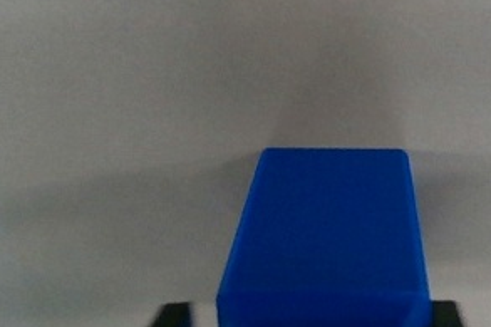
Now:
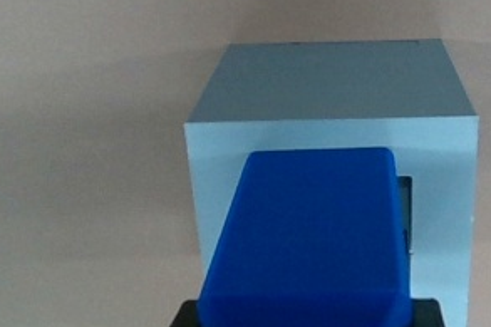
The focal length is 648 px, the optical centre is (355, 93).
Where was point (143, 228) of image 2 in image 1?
out of view
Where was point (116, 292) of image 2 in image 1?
out of view
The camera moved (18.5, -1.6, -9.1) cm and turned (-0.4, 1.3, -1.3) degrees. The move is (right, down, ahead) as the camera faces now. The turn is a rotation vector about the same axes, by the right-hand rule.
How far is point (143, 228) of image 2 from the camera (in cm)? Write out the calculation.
Match in image 1: out of view, so can't triangulate
Estimated depth ≈ 30.1 cm
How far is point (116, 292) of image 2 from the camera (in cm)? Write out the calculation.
Match in image 1: out of view, so can't triangulate
Estimated depth ≈ 31.5 cm
